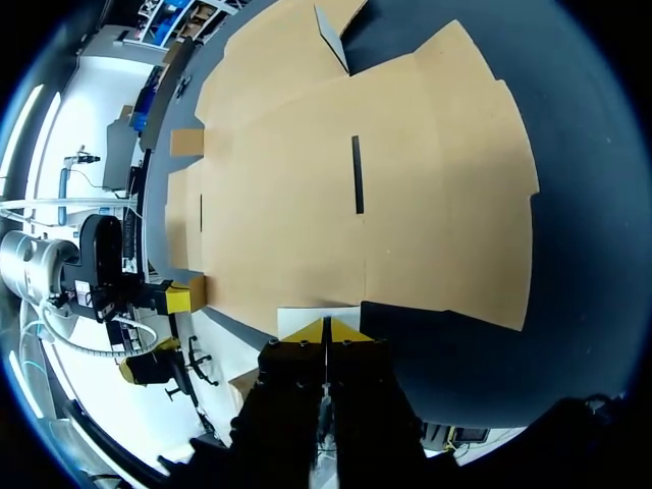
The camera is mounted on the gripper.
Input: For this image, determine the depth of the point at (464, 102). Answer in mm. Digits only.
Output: 74
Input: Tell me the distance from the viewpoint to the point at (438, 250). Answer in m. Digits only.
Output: 0.088
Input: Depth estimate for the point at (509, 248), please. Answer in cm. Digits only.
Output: 6.8
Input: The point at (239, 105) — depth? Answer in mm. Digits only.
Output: 179
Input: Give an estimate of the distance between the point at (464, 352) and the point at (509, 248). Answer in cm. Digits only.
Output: 5.4
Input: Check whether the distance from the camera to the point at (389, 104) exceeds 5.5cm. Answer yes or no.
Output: Yes.
